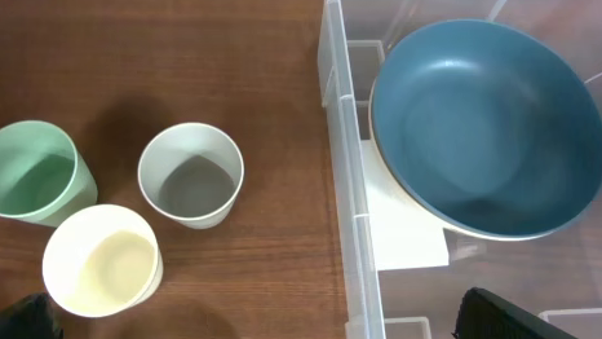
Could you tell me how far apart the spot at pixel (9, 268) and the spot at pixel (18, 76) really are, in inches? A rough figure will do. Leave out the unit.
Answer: 8
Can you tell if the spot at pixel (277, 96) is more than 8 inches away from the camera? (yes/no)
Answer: yes
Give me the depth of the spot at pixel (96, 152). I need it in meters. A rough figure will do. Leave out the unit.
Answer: 0.39
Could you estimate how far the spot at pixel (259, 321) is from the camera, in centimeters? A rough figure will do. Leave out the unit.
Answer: 35
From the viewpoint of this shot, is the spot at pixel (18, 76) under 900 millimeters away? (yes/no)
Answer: yes
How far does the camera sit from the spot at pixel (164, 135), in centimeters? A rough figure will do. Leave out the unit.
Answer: 31
